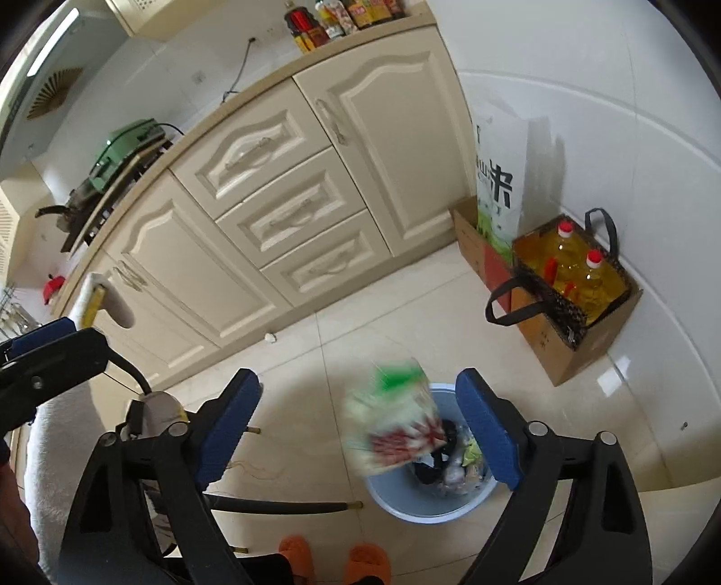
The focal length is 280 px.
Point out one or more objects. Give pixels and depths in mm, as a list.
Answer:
- bin [406,509]: 357 mm

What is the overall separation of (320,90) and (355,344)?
0.75 meters

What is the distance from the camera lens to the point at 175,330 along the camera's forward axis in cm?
93.7

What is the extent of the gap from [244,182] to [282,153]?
0.408 feet

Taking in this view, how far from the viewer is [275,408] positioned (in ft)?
2.84

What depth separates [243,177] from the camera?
2.089 ft

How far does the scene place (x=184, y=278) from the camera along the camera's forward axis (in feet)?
2.61

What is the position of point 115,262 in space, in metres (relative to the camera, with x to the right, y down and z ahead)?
(-0.794, -0.111, 0.667)

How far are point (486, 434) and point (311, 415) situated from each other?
0.80 metres

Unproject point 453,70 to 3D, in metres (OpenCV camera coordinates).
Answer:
(0.264, -0.598, 0.525)

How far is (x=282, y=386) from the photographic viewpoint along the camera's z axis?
90.8 cm

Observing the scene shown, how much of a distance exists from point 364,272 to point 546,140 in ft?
2.32

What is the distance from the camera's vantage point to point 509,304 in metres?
0.67

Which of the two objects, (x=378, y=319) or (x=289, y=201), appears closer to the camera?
(x=289, y=201)

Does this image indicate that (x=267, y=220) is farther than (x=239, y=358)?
No

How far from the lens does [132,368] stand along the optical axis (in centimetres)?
47.8

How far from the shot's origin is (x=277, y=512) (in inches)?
15.24

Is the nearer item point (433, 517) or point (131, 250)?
point (433, 517)
